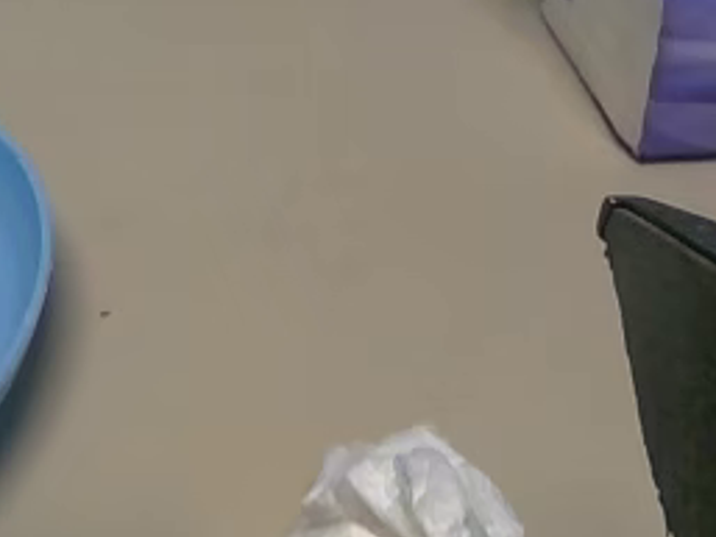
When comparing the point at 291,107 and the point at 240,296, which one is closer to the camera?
the point at 240,296

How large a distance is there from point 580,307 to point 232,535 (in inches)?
3.74

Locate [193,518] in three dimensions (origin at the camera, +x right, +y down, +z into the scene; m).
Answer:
(-0.030, 0.045, 0.204)

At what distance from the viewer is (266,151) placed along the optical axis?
0.299 meters

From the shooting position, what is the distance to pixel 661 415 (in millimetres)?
112

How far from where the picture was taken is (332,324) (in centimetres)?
24.6

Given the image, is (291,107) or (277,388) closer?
(277,388)

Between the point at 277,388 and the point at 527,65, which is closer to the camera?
the point at 277,388

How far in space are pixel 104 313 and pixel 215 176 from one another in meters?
0.059

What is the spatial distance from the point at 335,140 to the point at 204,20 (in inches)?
3.48

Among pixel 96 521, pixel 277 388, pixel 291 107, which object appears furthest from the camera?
pixel 291 107

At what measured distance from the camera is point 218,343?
0.240 m

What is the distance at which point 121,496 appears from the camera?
0.678 ft

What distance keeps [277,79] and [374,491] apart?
0.179 metres

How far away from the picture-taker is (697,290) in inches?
4.16

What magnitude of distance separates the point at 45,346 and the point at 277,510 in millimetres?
67

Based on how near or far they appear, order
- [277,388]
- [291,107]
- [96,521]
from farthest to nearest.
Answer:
1. [291,107]
2. [277,388]
3. [96,521]

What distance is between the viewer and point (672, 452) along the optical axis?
0.362 feet

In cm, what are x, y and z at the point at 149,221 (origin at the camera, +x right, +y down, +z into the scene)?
(-5.3, -1.2, 27.3)

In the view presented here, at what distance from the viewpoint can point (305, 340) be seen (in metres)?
0.241

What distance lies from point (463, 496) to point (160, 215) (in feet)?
0.408

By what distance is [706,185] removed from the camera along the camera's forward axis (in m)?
0.289

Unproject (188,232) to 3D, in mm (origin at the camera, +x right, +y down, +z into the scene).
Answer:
(-42, -9, 270)
